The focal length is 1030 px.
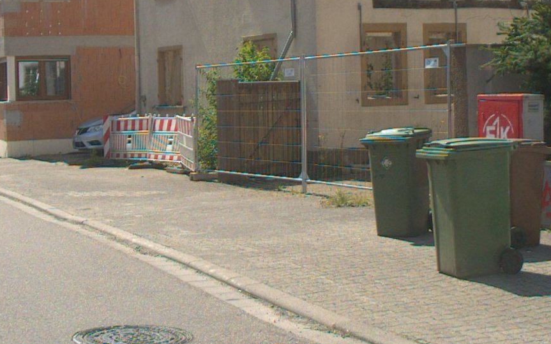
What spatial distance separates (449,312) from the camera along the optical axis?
727 cm

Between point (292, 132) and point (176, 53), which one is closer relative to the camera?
point (292, 132)

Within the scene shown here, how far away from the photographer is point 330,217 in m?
12.8

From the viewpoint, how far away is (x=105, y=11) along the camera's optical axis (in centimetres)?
2913

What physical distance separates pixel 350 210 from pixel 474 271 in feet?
14.9

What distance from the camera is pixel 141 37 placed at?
2513 centimetres

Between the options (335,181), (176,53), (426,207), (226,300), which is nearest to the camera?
(226,300)

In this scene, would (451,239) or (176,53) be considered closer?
(451,239)

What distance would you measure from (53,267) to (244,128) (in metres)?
8.99

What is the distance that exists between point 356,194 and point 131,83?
15.5 metres

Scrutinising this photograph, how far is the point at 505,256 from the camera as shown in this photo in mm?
8676

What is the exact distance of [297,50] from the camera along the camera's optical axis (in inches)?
751

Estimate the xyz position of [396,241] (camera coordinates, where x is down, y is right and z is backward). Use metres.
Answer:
(0.65, 1.20, -10.46)

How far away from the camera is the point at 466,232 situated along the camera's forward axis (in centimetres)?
862

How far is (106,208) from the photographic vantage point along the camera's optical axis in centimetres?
1514

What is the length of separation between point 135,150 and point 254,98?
19.3ft

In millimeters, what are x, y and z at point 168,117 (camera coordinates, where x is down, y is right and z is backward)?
(-1106, -2321, -22175)

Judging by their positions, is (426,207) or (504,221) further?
(426,207)

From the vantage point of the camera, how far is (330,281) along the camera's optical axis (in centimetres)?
863

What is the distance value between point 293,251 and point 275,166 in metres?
8.45

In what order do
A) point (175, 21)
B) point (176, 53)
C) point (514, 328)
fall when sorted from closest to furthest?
point (514, 328), point (175, 21), point (176, 53)

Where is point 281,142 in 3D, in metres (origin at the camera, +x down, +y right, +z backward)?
(-0.52, 0.10, -18.69)

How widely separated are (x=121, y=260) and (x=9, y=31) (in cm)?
1951
